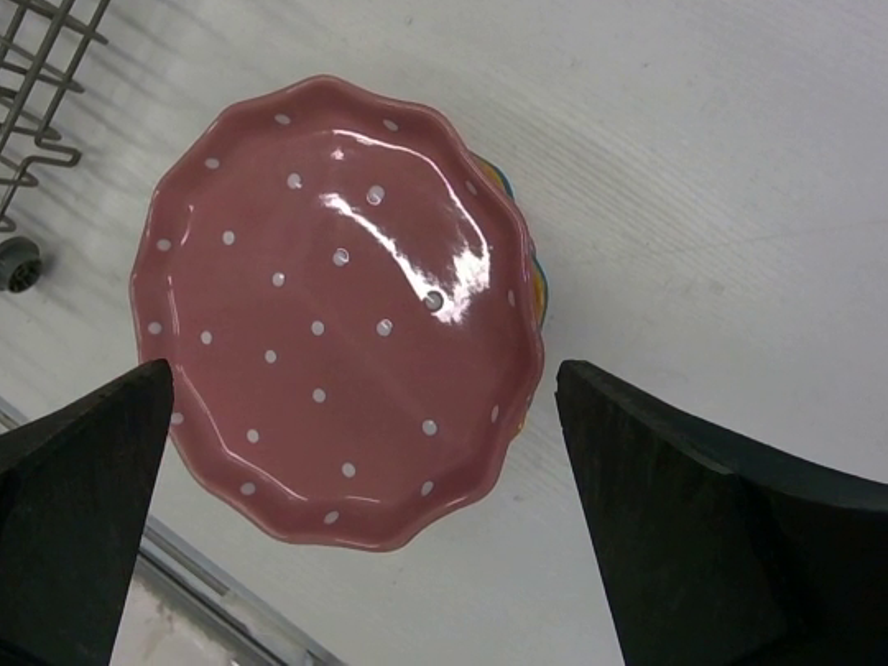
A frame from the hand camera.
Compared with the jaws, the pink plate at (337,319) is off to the left.
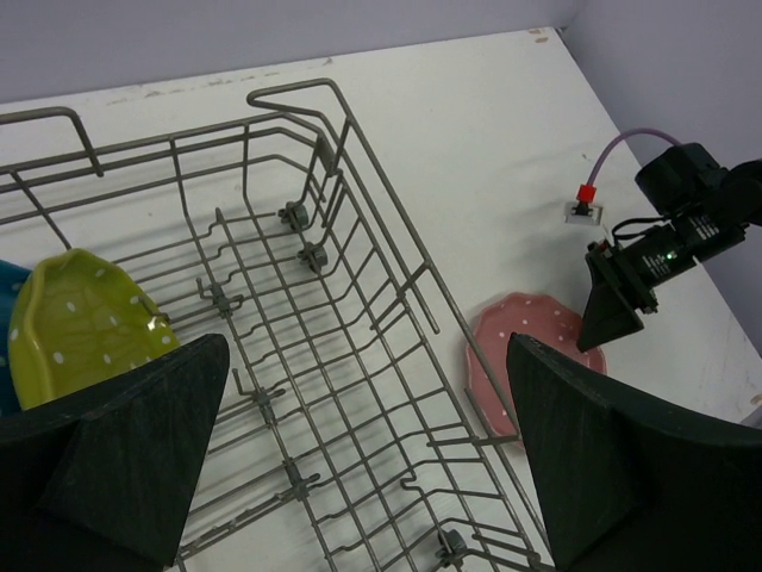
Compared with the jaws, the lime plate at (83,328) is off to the left.
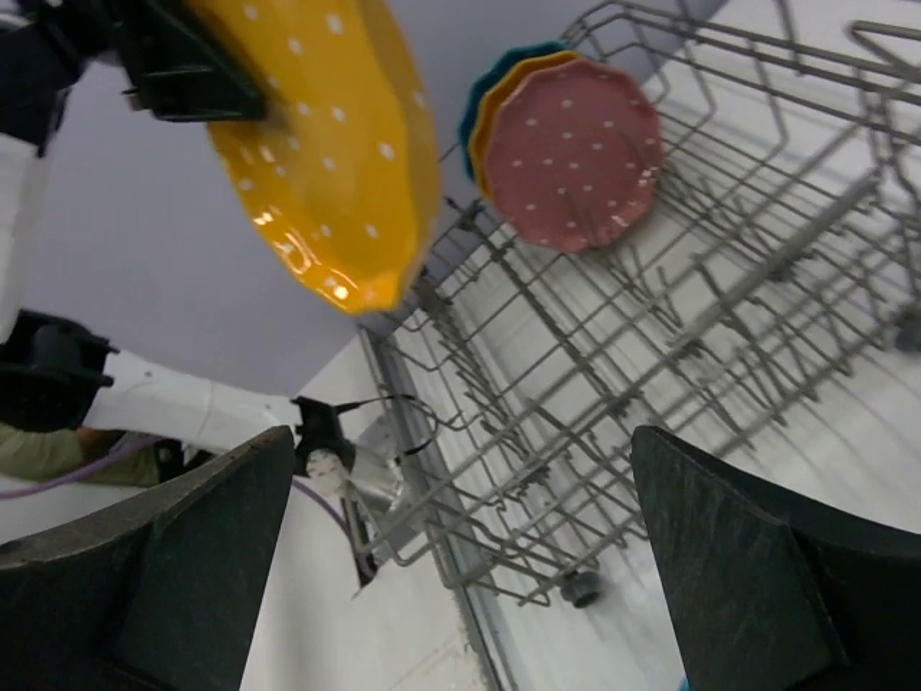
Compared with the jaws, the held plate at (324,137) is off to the left.
